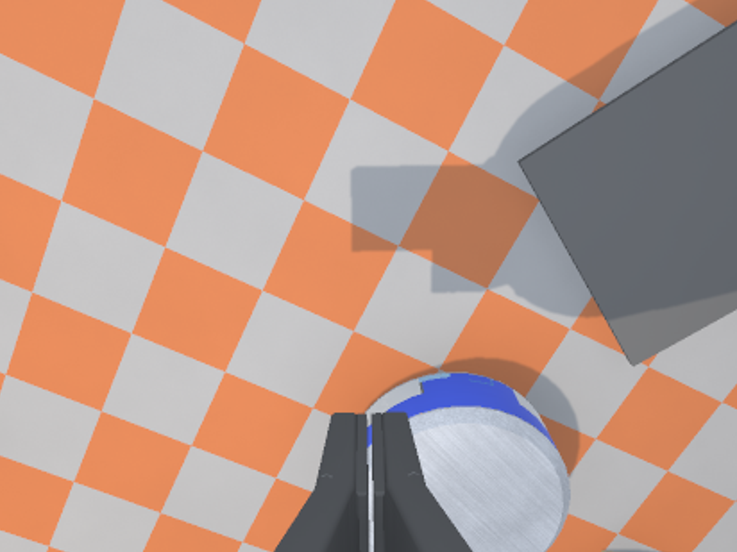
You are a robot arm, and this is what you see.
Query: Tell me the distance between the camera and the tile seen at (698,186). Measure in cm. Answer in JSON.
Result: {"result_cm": 21.0}
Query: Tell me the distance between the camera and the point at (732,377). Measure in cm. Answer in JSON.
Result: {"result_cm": 23.8}
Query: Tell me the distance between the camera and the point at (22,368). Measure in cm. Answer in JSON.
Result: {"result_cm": 23.3}
